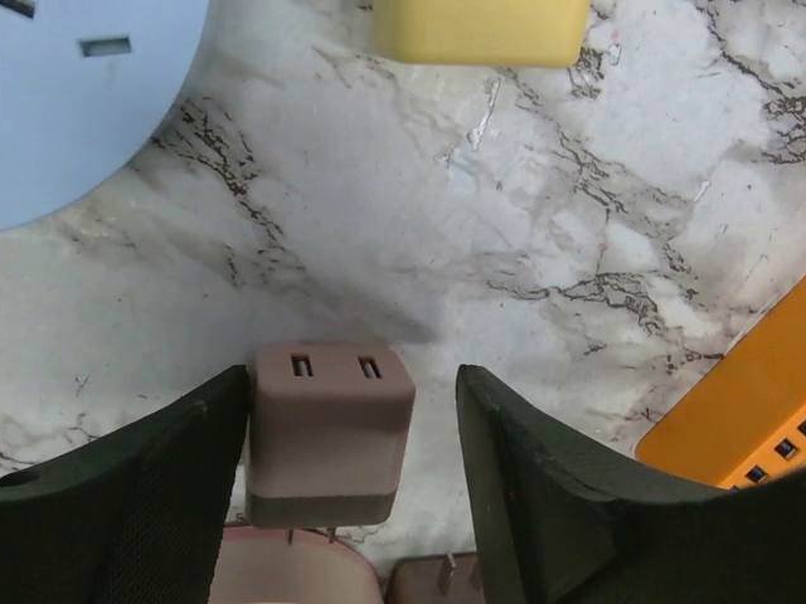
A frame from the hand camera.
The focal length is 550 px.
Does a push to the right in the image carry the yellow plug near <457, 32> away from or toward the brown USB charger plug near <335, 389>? away from
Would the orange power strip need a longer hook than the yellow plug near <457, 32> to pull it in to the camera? yes
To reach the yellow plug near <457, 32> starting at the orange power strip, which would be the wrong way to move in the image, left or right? right
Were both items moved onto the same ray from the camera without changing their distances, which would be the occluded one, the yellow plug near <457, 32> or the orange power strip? the orange power strip
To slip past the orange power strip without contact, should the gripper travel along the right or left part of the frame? left
